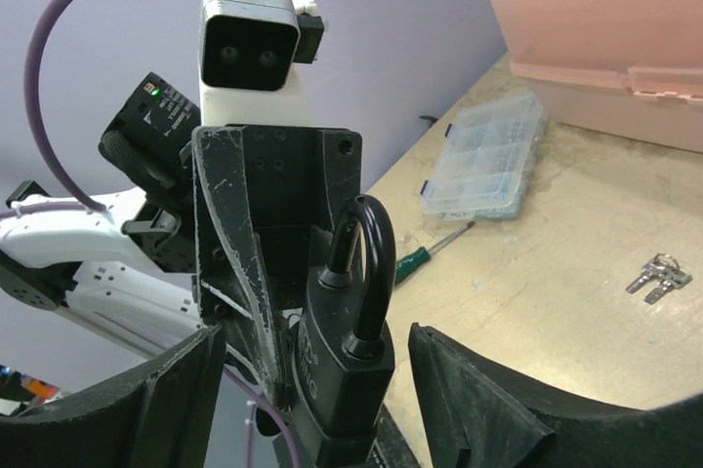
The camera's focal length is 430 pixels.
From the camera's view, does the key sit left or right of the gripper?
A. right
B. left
A

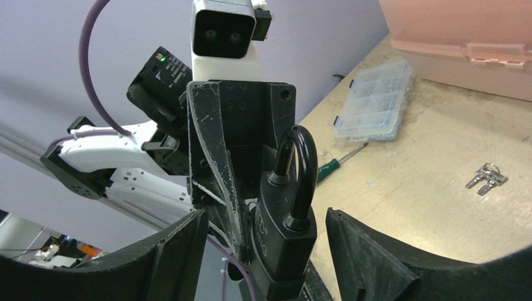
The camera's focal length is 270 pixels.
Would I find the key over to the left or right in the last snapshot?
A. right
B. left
A

